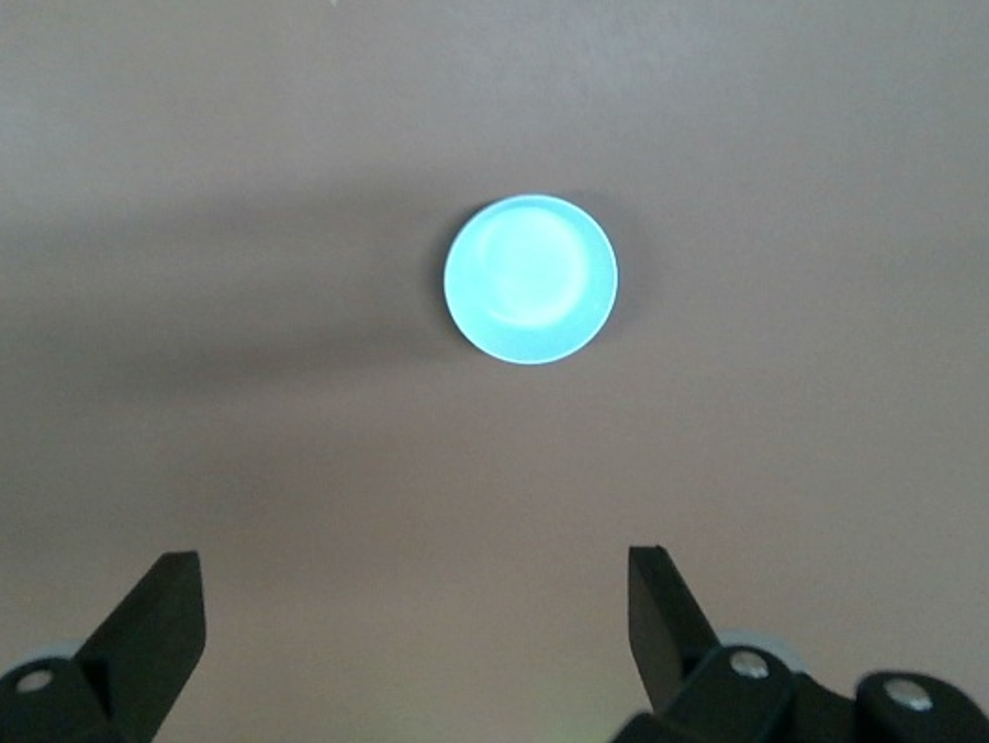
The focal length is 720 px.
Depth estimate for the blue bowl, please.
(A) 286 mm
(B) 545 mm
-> (B)
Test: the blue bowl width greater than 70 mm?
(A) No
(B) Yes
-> (B)
